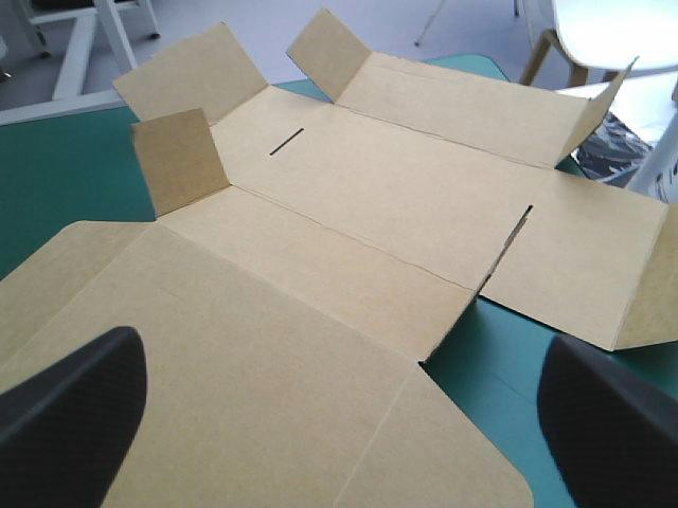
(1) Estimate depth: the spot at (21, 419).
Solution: 3.1 inches
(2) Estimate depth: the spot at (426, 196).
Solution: 20.2 inches
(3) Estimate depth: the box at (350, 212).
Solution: 20.0 inches
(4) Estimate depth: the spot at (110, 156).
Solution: 24.0 inches
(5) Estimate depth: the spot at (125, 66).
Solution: 67.4 inches
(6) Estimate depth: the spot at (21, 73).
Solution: 85.7 inches
